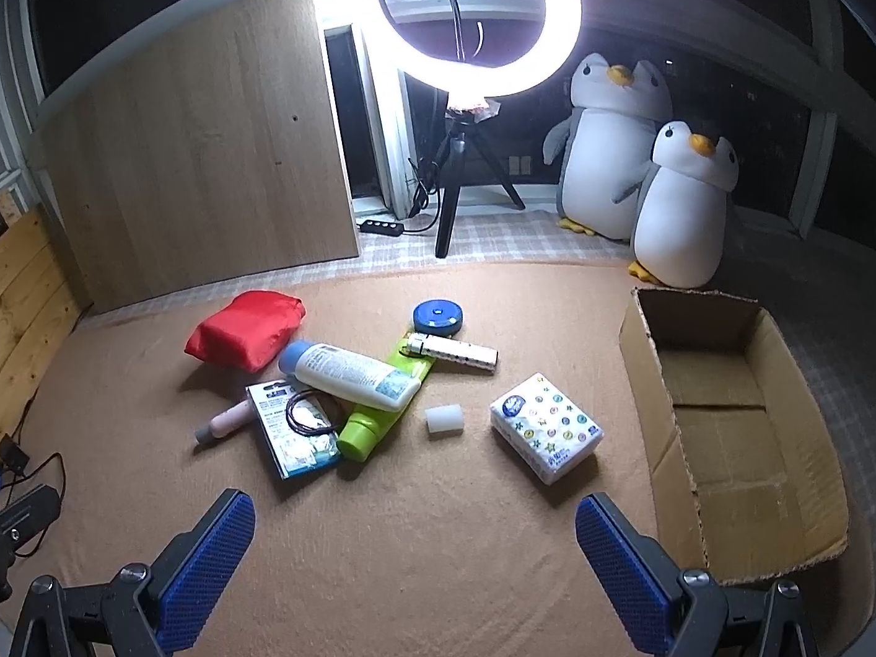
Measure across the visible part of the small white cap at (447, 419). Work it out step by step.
Physical span ≈ 3.0 cm
Edges: (426, 422), (463, 417)
Apparent span = sqrt((463 - 426)^2 + (422 - 417)^2) = 37 px
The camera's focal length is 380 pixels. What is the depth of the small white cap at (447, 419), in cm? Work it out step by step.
Distance = focal length * physical span / apparent span = 380 * 3.0 / 37 = 30.8 cm
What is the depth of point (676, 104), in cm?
32.2
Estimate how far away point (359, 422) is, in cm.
29.5
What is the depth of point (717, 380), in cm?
28.8
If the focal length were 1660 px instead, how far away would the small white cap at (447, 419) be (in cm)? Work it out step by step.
Distance = focal length * physical span / apparent span = 1660 * 3.0 / 37 = 134.6 cm
